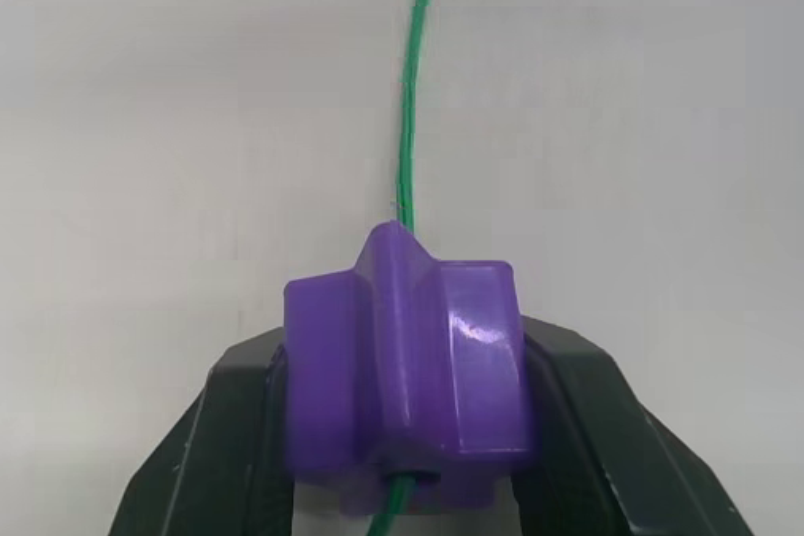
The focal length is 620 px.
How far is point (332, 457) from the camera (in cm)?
7.4
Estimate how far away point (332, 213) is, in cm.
11.8
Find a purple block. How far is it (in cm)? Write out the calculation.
Location: (405, 341)
Opposite edges: (289, 371), (520, 361)
Apparent size = √((520 − 289)² + (371 − 361)²) = 231 px
Physical size ≈ 2.9 cm
Depth = focal length × physical size ÷ apparent size = 620 × 2.9 ÷ 231 = 7.8 cm
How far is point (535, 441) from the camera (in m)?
0.073
